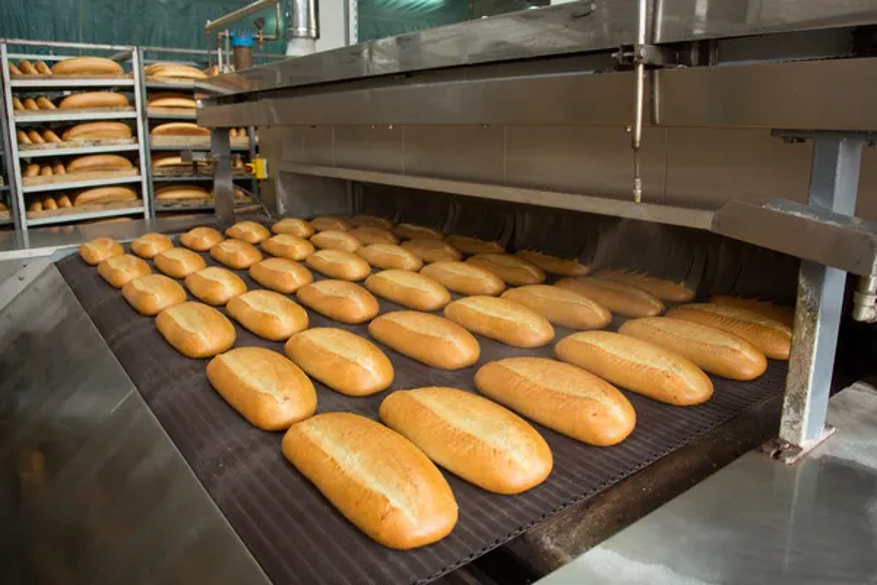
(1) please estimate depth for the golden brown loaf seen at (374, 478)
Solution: about 43.1 in
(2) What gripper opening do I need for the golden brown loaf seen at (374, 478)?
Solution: about 4.7 in
